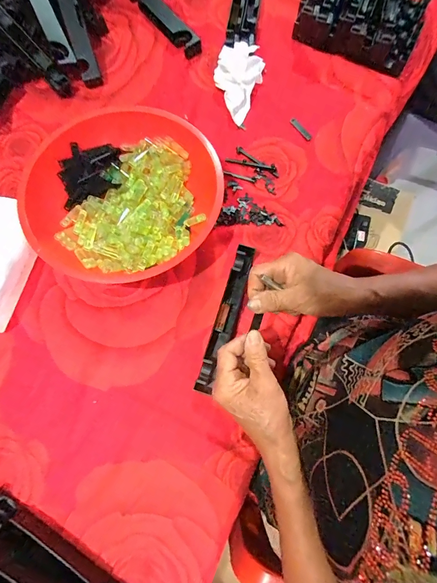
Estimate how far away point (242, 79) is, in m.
0.48
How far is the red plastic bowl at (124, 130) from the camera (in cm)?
42.1
